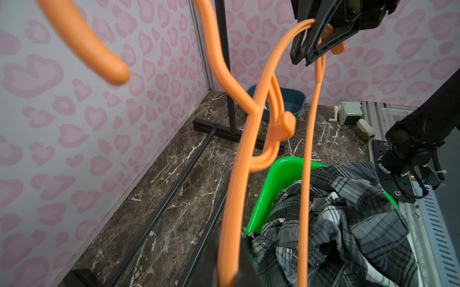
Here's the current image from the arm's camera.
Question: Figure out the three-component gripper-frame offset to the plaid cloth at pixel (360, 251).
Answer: right: 222 mm, then down: 179 mm, then forward: 97 mm

